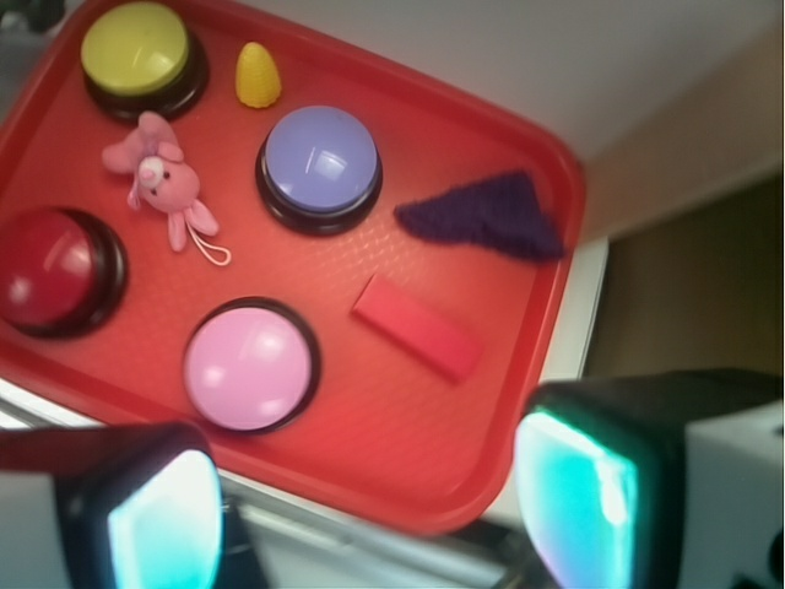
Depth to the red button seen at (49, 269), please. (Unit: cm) 22.4
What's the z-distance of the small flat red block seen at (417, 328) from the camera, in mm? 282
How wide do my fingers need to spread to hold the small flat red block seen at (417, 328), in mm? 33
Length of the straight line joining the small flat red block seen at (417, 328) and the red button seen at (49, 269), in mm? 231
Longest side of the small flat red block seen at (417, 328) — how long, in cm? 9.4
